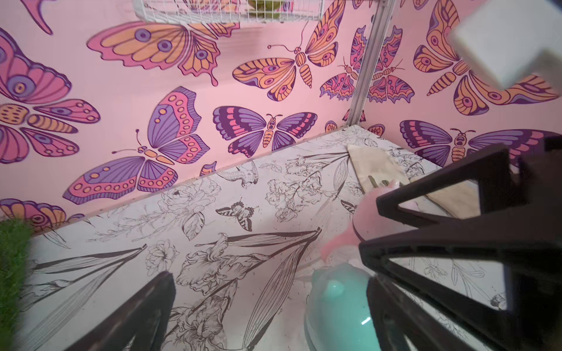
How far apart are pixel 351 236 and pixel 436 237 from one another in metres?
0.175

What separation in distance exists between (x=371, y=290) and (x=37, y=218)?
60.0cm

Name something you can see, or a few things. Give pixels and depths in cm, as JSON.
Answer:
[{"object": "pink baby bottle", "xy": [364, 212], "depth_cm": 23.5}, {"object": "teal cap", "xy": [337, 304], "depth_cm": 14.5}]

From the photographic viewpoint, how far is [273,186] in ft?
1.664

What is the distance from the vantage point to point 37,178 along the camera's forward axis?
36.6 centimetres

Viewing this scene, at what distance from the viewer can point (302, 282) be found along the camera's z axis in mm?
330

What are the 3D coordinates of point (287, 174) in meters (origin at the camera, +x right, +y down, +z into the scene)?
(0.044, 0.007, 0.544)

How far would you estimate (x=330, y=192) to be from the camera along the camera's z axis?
1.632ft

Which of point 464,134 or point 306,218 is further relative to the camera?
point 464,134

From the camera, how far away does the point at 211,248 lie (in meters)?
0.373

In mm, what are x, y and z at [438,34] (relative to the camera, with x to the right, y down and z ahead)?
(455, -349, 535)

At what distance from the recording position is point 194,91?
44.6 cm

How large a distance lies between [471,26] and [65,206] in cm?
62.3

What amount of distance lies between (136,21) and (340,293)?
0.479m

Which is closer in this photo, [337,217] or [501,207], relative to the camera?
[501,207]

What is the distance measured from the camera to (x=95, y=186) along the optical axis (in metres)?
0.426

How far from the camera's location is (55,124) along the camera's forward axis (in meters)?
0.345

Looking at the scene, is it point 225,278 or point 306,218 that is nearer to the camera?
point 225,278
